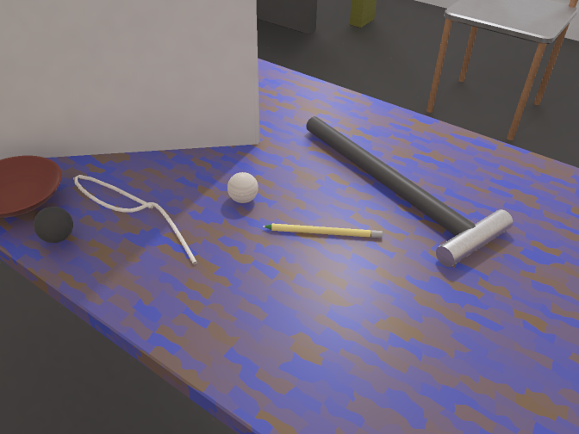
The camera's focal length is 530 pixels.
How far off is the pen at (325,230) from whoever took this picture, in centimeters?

64.9

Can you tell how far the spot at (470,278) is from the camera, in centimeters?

60.3

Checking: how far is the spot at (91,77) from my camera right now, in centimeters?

69.6

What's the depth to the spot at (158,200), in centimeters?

69.9

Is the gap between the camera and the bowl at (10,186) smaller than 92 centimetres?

yep

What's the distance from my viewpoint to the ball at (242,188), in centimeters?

66.9

